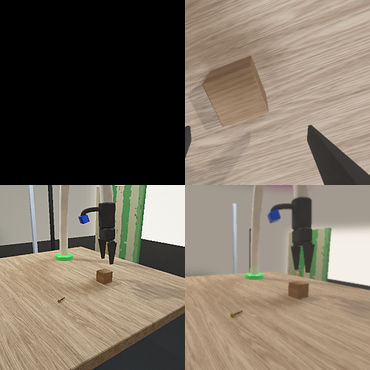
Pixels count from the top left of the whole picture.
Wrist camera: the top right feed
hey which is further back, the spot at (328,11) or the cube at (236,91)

The spot at (328,11)

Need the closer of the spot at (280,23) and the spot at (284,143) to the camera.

The spot at (280,23)

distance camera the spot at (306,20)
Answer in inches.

About 7.7 inches

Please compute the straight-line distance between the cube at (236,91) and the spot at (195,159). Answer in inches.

About 4.5 inches

